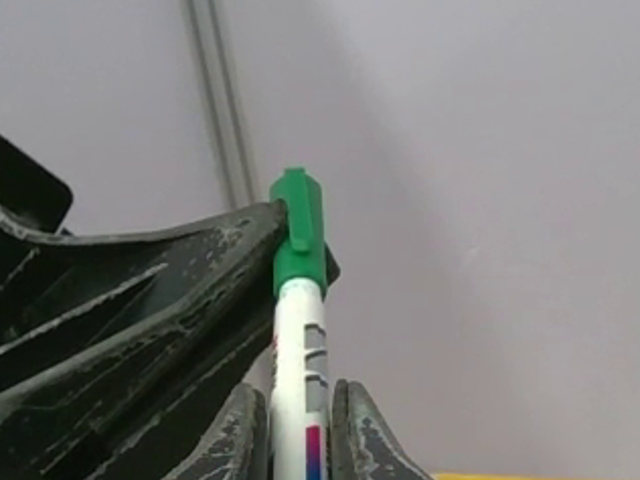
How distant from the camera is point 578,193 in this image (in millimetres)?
740

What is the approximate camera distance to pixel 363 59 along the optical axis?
0.832 m

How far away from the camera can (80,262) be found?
23.1cm

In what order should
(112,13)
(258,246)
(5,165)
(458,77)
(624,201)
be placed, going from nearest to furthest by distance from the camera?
1. (258,246)
2. (5,165)
3. (624,201)
4. (458,77)
5. (112,13)

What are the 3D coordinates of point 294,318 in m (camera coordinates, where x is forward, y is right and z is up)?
(0.163, -0.005, -0.015)

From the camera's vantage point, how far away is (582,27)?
2.292 feet

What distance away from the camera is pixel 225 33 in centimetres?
92.3

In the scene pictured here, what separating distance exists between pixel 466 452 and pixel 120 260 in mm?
730

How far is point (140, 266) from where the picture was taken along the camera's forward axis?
21.5 centimetres

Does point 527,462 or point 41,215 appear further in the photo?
point 527,462

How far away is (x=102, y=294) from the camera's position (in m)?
0.220

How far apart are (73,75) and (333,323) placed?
36.7 centimetres

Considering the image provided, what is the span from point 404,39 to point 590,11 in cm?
17.4

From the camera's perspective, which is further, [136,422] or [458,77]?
[458,77]

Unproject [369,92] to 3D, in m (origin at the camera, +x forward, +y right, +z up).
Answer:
(0.838, 0.047, 0.139)

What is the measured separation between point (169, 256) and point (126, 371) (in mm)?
31

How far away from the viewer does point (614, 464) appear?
0.789 meters

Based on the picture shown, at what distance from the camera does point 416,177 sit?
83.3cm

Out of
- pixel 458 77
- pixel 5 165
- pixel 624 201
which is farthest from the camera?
pixel 458 77

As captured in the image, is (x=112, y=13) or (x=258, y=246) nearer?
(x=258, y=246)

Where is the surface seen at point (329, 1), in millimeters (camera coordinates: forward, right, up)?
(836, 9, 224)

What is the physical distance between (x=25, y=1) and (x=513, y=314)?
51.8cm

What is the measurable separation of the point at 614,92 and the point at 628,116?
0.88 inches
